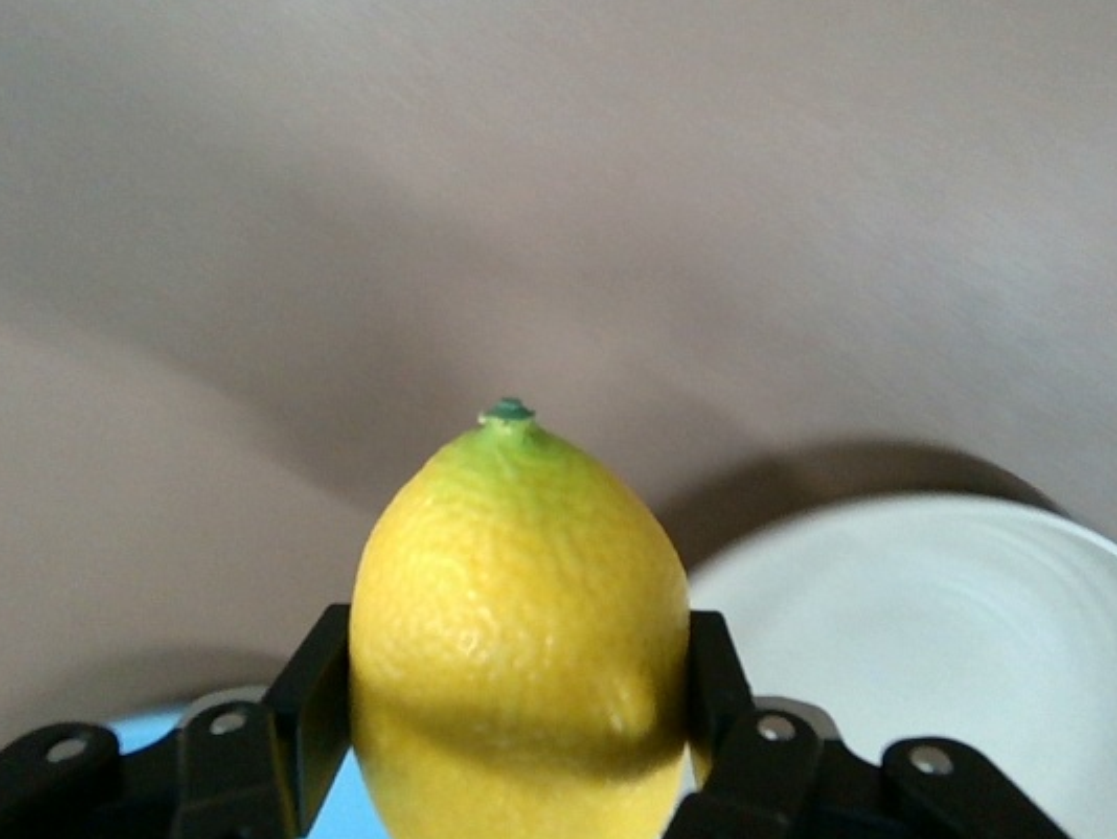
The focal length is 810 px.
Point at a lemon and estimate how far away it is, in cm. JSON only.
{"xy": [517, 626], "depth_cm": 11.9}
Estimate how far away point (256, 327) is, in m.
0.236
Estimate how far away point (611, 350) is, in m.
0.238
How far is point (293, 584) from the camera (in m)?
0.264
